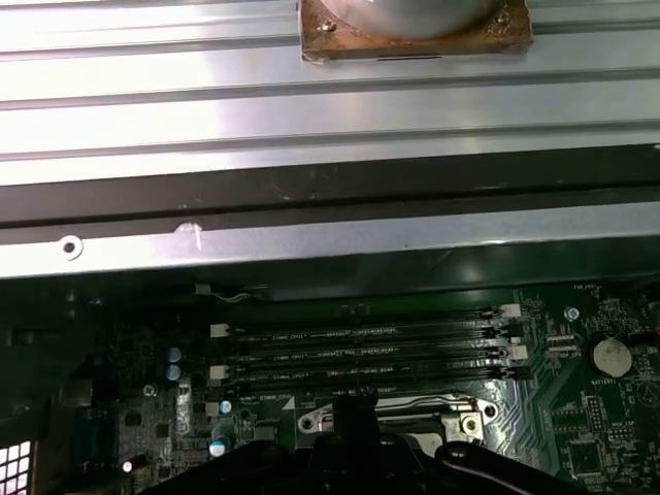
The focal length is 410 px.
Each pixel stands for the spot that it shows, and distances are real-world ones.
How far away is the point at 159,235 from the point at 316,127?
20.8 cm

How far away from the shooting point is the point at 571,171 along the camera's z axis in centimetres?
8.0

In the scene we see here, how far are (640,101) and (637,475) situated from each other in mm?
228

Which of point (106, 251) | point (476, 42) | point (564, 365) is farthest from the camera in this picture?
point (476, 42)

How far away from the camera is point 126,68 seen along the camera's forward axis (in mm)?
282

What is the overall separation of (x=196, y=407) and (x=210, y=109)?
0.188 meters

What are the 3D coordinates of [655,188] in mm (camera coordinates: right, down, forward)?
(65, -13, 80)

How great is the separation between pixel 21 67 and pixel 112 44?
0.215ft

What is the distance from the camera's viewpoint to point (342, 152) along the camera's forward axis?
26.6 centimetres

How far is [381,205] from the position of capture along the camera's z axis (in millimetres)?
80

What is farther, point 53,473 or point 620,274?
point 620,274

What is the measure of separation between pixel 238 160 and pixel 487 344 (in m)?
0.186

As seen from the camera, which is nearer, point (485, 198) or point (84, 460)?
point (485, 198)

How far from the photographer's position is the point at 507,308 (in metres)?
0.207

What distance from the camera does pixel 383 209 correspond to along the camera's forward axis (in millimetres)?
80

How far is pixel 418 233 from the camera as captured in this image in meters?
0.079

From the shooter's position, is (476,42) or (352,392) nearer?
(352,392)

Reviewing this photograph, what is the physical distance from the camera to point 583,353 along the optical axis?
21.8 cm

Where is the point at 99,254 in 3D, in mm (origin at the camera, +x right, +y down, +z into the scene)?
(-44, 0, 78)

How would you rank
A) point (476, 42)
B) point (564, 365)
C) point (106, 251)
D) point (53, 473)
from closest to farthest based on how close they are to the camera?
point (106, 251)
point (53, 473)
point (564, 365)
point (476, 42)

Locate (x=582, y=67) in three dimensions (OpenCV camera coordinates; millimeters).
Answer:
(173, -127, 276)

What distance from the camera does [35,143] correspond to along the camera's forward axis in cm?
26.7

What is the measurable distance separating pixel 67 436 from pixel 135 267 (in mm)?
172
